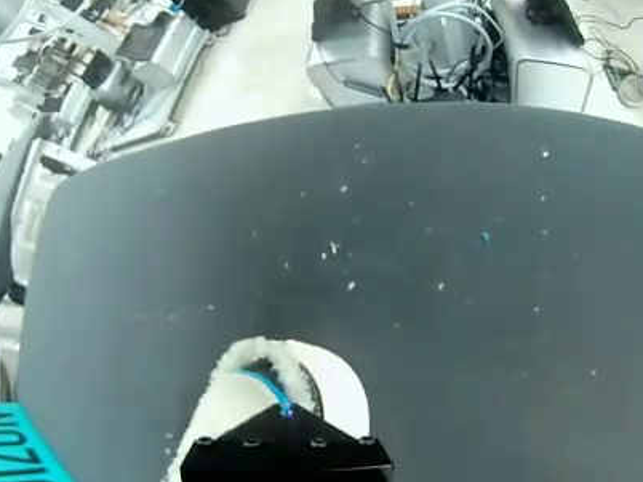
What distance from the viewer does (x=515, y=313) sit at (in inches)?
5.66

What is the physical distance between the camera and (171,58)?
4.954ft

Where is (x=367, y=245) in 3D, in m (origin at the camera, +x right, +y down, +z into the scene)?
(0.025, 0.002, 0.187)

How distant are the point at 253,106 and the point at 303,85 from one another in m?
0.239

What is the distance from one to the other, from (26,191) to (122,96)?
1.237m

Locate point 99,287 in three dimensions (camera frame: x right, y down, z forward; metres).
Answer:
(-0.228, 0.041, 0.293)

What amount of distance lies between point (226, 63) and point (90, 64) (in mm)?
997

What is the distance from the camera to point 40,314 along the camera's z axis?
363 mm

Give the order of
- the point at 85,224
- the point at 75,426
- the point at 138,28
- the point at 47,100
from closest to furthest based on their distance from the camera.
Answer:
the point at 75,426, the point at 85,224, the point at 138,28, the point at 47,100

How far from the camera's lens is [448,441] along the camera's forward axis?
0.449 feet

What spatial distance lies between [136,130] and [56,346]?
1680 mm

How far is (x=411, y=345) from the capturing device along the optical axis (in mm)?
161

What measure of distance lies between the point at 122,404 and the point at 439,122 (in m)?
0.332

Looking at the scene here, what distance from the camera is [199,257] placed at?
0.782ft

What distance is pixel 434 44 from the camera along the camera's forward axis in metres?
0.823

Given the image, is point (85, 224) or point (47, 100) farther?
point (47, 100)

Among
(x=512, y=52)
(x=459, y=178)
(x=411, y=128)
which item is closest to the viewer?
(x=459, y=178)

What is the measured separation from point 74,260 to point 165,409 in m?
0.252

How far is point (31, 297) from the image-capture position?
0.397 meters

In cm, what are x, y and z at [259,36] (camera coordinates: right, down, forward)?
(-29.4, -111.2, 155.2)

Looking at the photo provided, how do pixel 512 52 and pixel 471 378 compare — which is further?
pixel 512 52

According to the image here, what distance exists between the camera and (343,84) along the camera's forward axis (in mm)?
906

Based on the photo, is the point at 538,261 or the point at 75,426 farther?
the point at 75,426
